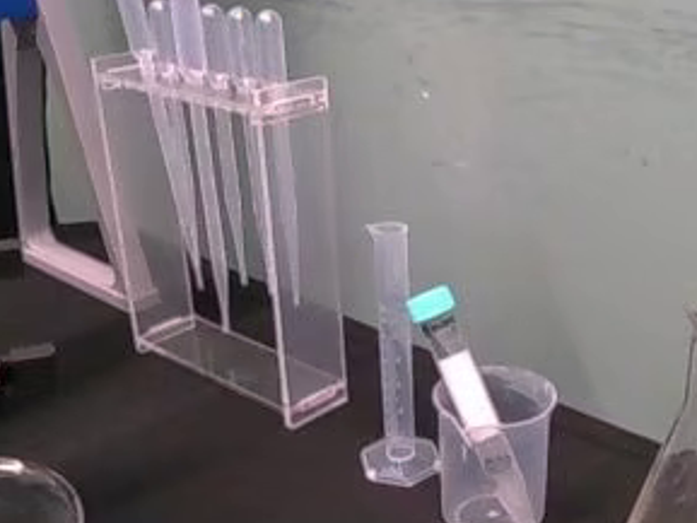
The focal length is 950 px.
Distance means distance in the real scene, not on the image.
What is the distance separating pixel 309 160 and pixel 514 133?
0.396 meters

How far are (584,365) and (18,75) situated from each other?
0.544 metres

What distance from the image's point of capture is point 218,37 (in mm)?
532

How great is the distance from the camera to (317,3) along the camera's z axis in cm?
104.9

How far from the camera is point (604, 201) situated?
81.1cm

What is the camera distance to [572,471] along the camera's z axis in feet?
1.571

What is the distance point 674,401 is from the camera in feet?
2.639

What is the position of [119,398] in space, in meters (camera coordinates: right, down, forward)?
(-0.144, 0.088, 0.604)

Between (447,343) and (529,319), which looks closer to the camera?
(447,343)

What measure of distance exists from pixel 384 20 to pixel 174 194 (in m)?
0.412

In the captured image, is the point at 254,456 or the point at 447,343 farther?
the point at 254,456

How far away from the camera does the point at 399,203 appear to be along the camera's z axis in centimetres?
102.8

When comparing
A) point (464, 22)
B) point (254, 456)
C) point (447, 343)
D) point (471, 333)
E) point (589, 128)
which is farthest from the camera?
point (471, 333)

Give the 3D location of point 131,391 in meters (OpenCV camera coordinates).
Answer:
(-0.139, 0.084, 0.613)

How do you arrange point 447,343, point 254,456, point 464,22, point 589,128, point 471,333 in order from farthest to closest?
point 471,333 → point 464,22 → point 589,128 → point 254,456 → point 447,343

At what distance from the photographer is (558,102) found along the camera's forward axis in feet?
2.704

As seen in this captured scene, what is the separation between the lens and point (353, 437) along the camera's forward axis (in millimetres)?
544

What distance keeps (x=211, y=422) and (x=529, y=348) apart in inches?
17.41

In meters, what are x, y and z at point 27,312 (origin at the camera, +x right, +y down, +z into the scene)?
(-0.243, 0.039, 0.731)

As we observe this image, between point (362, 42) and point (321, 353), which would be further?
point (362, 42)

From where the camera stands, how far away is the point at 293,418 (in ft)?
1.831

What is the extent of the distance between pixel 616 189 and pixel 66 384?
46.7 cm

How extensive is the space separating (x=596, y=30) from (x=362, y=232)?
39.5 cm
